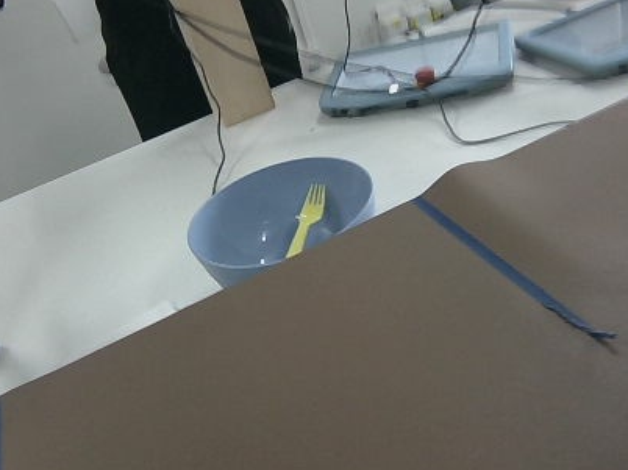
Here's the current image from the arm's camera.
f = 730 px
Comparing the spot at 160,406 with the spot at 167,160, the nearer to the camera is the spot at 160,406.
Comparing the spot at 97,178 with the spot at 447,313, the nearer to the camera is the spot at 447,313.
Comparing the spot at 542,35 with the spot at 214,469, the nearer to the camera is the spot at 214,469.
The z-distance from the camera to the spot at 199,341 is fifty-eight centimetres.
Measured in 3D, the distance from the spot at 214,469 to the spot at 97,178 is eighty centimetres.
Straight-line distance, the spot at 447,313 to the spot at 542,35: seventy-one centimetres.
